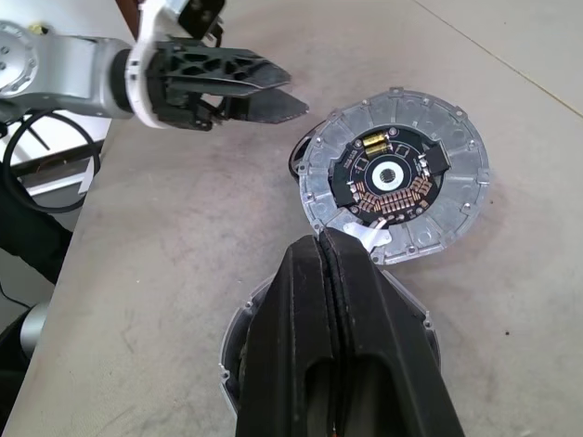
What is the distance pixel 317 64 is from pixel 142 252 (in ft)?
0.855

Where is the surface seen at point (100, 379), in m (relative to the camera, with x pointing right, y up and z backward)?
(-0.103, -0.087, -0.194)

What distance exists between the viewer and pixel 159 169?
31.9 centimetres

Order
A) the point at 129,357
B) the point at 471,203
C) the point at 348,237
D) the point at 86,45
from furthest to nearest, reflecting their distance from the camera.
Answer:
the point at 86,45, the point at 129,357, the point at 471,203, the point at 348,237

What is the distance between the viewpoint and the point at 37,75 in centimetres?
25.6

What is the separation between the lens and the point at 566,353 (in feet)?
0.515

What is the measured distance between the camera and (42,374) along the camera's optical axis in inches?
8.01

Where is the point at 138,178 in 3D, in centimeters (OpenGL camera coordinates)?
(-13.4, 3.5, -31.7)

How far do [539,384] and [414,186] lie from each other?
0.325ft

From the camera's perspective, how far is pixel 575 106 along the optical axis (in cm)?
25.8

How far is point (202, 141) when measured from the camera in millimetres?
334

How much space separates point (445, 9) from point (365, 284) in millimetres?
444

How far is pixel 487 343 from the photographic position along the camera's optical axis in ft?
0.546

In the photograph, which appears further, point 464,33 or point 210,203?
point 464,33

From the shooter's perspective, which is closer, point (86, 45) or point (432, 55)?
point (86, 45)

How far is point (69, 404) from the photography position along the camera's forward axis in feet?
0.616

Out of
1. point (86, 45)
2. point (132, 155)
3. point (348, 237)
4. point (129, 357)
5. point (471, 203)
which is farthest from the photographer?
point (132, 155)

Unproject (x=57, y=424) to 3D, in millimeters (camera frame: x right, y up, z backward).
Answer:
(-119, -105, -182)

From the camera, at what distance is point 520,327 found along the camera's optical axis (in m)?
0.168

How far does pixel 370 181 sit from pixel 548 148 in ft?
0.465

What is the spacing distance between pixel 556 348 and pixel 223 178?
23.4cm

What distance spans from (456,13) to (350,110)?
29.6 centimetres
